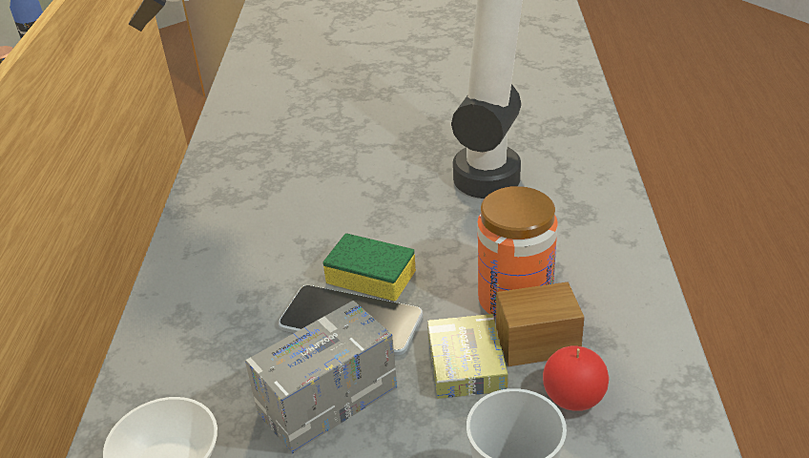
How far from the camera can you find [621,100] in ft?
10.197

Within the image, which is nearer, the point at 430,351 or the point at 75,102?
the point at 430,351

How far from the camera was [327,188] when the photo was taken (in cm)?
117.7

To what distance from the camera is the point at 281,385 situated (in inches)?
31.25

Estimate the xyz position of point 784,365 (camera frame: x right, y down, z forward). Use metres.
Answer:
(0.911, 0.328, 2.075)

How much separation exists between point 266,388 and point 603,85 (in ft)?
2.626

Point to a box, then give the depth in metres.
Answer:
(322, 375), 0.801 metres

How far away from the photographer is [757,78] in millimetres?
3176

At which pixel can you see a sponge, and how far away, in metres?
(369, 266), 0.988 metres

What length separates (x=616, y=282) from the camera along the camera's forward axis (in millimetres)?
993

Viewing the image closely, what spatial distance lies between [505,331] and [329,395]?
19.4 cm

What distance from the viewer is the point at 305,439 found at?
0.829 meters

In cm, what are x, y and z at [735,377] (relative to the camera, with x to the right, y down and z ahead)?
(78.5, 35.2, 205.5)

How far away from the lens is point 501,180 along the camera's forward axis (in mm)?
1118

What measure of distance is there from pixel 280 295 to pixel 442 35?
27.65 inches

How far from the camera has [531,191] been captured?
0.920 metres

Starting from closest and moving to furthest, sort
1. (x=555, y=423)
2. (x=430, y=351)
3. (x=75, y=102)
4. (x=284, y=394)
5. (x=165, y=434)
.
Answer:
(x=555, y=423), (x=284, y=394), (x=165, y=434), (x=430, y=351), (x=75, y=102)

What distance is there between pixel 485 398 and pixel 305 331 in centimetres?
20.2

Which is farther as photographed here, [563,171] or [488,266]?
[563,171]
